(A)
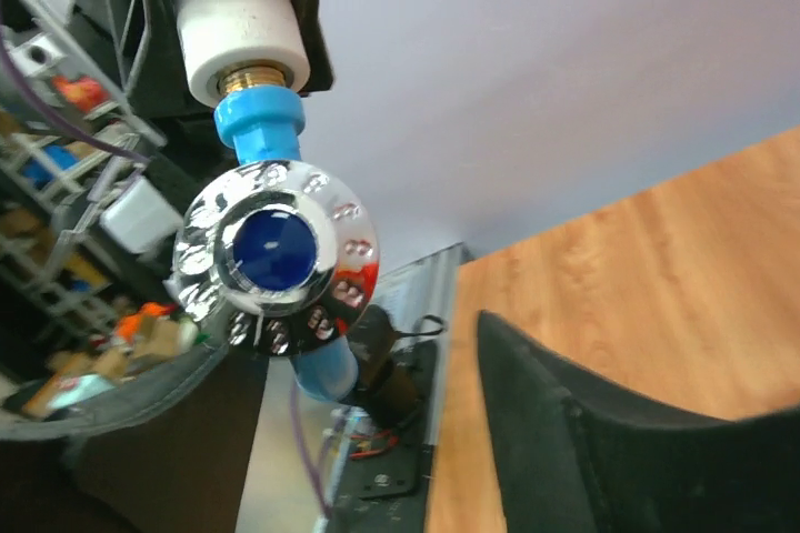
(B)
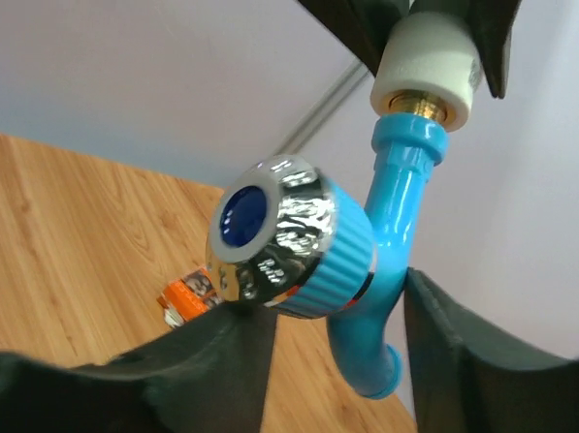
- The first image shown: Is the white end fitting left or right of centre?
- left
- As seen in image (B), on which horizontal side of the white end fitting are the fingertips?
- left
